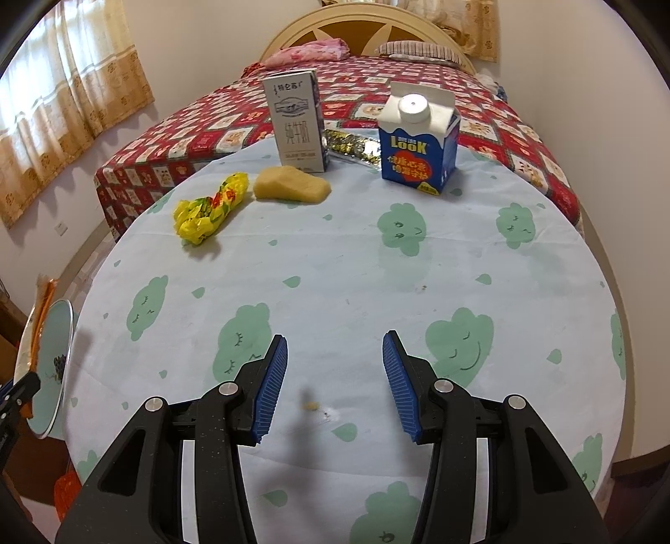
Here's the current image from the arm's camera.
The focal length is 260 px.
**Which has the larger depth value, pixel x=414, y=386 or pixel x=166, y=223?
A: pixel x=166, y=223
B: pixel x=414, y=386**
A

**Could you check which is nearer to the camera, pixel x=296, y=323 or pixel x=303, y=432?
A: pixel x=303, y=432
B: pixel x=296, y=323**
A

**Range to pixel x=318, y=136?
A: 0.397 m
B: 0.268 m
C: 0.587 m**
B

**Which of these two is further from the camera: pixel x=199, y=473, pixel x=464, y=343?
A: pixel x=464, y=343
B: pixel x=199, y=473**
A

